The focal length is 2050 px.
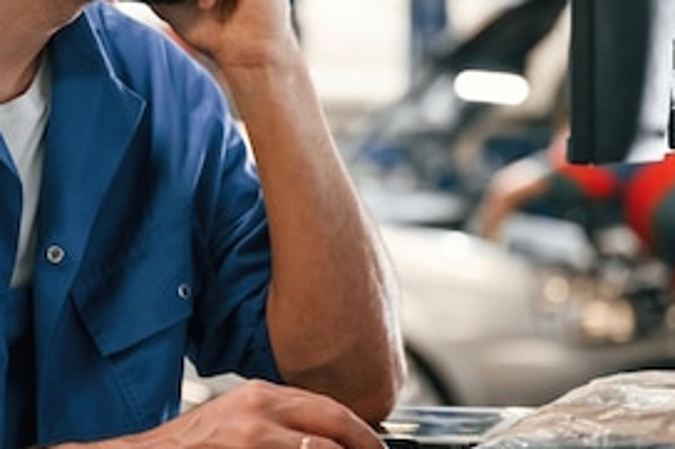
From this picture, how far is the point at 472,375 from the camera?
5.19 metres

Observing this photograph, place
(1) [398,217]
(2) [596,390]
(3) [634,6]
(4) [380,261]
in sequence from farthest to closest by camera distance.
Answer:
(1) [398,217]
(4) [380,261]
(2) [596,390]
(3) [634,6]

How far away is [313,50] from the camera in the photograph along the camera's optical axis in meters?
6.19

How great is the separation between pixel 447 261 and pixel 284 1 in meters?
3.49

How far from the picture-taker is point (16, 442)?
1.68m

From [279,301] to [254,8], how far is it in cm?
26

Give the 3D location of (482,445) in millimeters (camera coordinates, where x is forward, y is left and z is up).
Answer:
(1301, -91, -138)

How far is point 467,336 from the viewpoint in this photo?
5.20 m

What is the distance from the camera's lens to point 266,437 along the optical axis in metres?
1.31

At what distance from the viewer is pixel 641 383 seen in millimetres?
1587

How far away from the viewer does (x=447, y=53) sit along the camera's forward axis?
578cm

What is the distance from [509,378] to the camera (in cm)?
520

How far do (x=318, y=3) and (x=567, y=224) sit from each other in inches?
42.7

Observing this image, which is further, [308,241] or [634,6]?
[308,241]

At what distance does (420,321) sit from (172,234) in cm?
346

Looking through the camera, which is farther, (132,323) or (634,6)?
(132,323)

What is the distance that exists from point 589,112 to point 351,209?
640 millimetres

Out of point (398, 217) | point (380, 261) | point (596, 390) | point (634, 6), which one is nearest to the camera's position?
point (634, 6)

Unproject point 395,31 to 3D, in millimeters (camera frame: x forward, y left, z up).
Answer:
(5976, -171, 565)

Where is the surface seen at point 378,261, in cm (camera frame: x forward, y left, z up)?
(187, -4, -3)

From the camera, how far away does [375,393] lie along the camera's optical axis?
6.07 feet

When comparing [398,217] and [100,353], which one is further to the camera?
[398,217]
